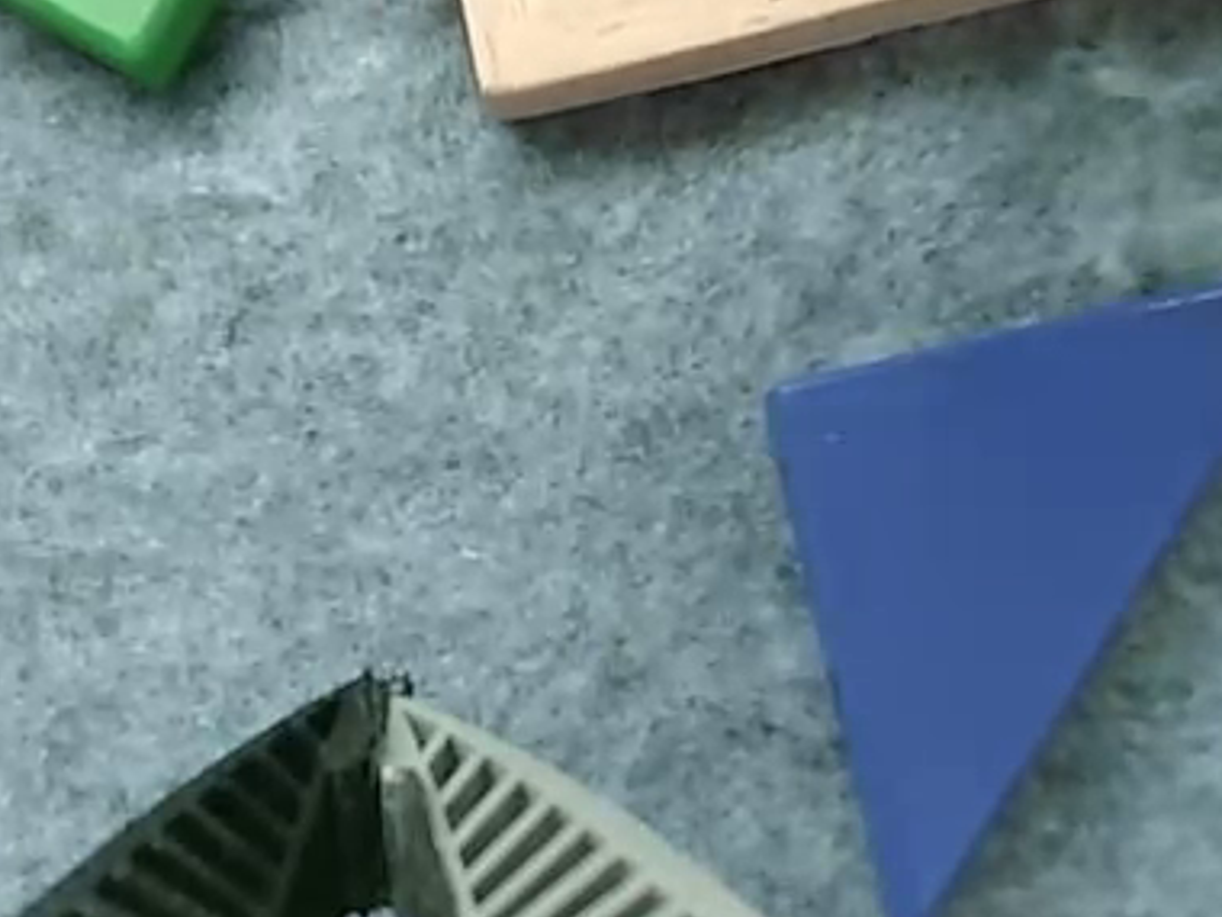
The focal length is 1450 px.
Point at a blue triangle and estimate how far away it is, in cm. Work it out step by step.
Pixel: (1027, 542)
Endpoints: (784, 385), (1126, 604)
Size in the image = √((1126 − 784)² + (604 − 385)²) = 406 px
Actual size ≈ 3.2 cm
Distance = focal length × actual size ÷ size in the image = 1450 × 3.2 ÷ 406 = 11.4 cm
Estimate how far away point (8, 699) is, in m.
0.141
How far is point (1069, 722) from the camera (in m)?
0.125
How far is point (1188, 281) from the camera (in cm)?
12.6
